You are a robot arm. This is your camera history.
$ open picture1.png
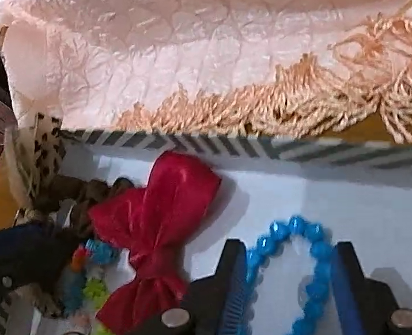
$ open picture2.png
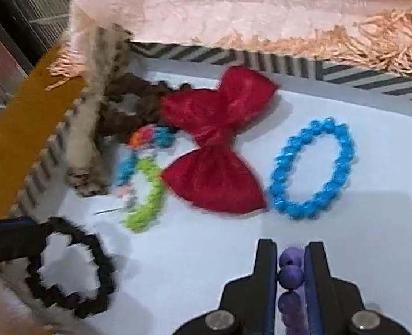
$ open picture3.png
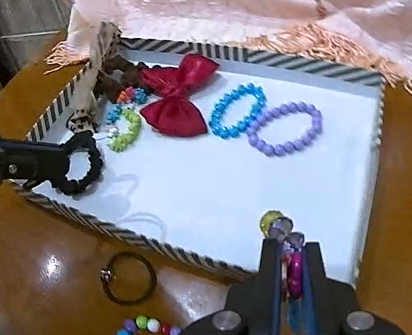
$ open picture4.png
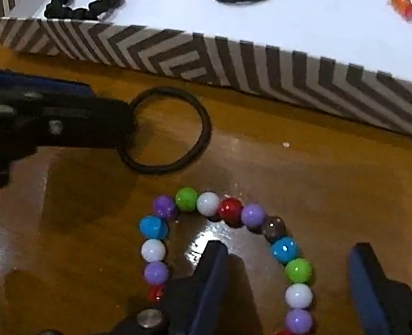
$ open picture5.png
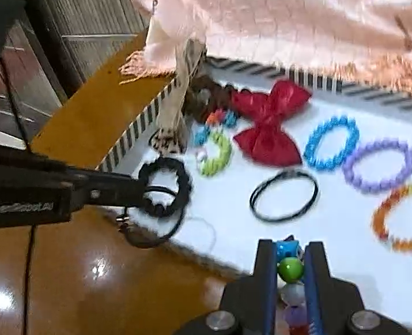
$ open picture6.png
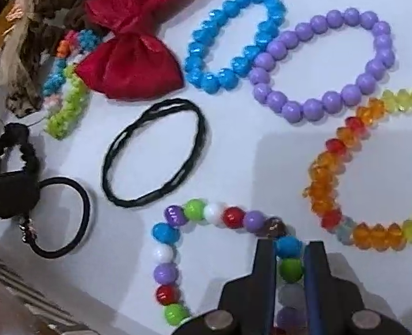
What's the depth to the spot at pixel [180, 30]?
About 0.209 m.
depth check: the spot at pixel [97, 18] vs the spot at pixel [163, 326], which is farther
The spot at pixel [97, 18].
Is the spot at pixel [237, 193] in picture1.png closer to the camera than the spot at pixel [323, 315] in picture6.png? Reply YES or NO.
NO.
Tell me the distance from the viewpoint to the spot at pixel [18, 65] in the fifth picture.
About 1.515 m.
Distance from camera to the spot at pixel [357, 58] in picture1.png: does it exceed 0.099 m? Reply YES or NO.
YES.
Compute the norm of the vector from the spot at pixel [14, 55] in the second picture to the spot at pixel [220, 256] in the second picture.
About 1.398 m.
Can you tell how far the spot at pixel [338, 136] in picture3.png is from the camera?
About 0.312 m.
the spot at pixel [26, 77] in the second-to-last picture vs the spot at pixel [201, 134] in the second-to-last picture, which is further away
The spot at pixel [26, 77] in the second-to-last picture.
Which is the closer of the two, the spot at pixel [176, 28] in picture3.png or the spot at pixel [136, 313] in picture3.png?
The spot at pixel [136, 313] in picture3.png.
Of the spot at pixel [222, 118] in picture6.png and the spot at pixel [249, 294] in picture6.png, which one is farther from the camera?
The spot at pixel [222, 118] in picture6.png.
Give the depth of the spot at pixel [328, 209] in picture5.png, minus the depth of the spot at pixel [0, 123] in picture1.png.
-1.277 m.
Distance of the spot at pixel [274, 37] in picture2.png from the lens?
About 0.293 m.
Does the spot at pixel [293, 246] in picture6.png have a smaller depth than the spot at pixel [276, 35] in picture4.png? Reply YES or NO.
YES.
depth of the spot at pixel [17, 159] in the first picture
About 0.221 m.
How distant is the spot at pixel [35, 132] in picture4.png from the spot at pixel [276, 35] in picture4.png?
About 0.126 m.
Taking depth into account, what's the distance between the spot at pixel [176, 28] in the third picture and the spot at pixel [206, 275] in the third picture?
About 0.356 m.
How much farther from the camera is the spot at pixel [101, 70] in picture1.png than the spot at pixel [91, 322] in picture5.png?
0.045 m.
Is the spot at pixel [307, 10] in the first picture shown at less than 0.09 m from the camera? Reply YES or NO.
NO.
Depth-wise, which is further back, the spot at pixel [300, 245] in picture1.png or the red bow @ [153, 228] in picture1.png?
The red bow @ [153, 228] in picture1.png.
